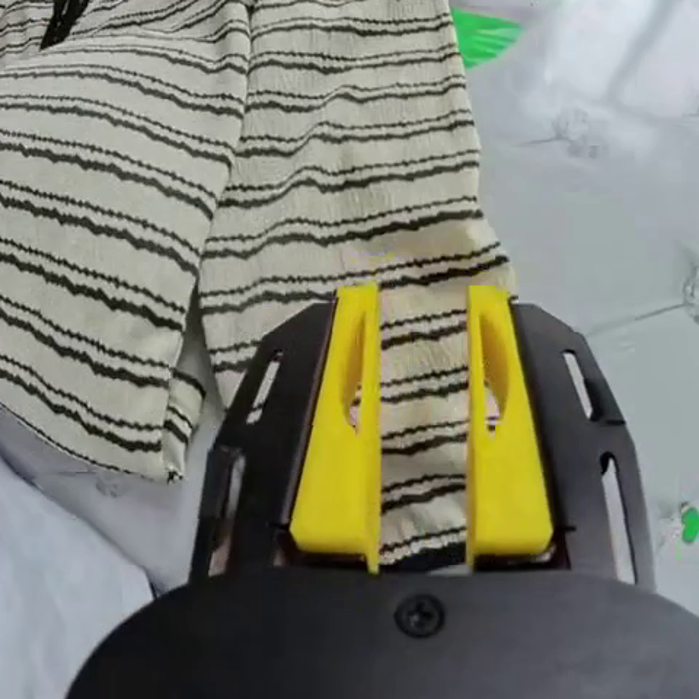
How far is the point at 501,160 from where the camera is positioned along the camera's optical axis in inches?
9.50

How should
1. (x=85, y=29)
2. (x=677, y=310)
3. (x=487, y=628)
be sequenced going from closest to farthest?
(x=487, y=628) < (x=677, y=310) < (x=85, y=29)

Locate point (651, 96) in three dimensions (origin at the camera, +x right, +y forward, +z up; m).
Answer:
(0.238, 0.227, 0.198)

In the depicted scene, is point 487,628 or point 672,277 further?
point 672,277

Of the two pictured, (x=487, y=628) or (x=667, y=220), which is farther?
(x=667, y=220)

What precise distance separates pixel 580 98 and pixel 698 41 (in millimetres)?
197

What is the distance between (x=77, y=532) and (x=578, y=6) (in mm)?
601

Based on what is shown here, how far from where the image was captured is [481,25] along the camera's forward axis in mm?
248

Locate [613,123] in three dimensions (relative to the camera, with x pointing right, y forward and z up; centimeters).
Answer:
(19.1, 22.8, 16.3)

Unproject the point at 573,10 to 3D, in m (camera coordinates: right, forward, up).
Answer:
(0.186, 0.239, 0.289)

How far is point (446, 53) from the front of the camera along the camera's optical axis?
0.792ft

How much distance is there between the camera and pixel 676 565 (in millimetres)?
211

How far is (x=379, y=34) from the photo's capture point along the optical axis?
0.25 meters

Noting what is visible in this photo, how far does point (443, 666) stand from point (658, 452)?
262mm

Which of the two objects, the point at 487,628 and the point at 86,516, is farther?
the point at 86,516

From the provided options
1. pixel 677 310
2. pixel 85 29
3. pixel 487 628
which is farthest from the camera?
pixel 85 29

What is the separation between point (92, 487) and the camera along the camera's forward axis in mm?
270

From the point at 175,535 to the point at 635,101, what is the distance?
466 mm

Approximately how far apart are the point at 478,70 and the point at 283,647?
12.94 inches

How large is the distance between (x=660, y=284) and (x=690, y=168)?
0.348 ft

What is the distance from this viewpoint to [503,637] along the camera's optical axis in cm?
4.4

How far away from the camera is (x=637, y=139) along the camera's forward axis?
225 millimetres

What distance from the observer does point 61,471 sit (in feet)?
0.90
